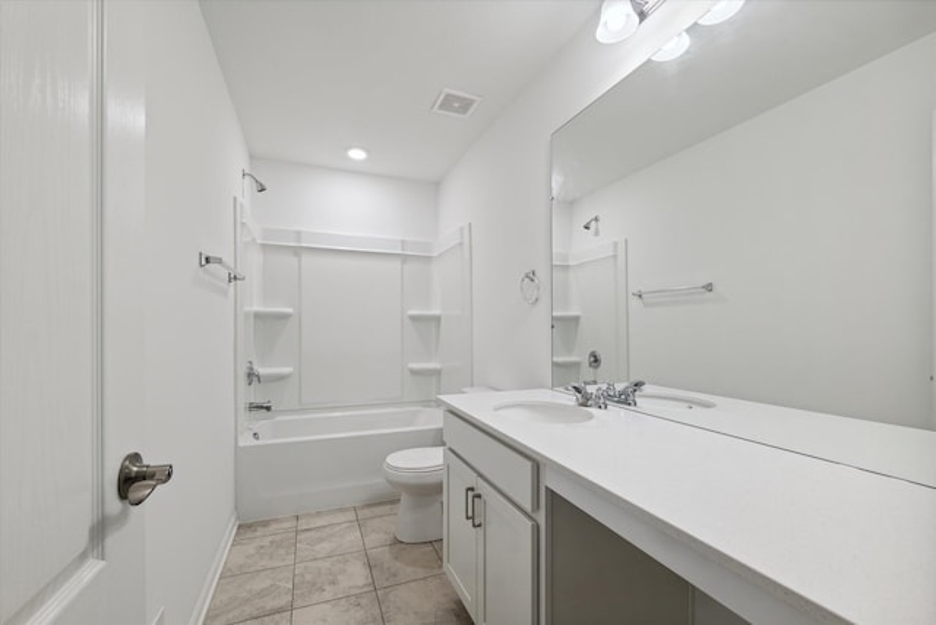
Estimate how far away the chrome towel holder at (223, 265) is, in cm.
168.2
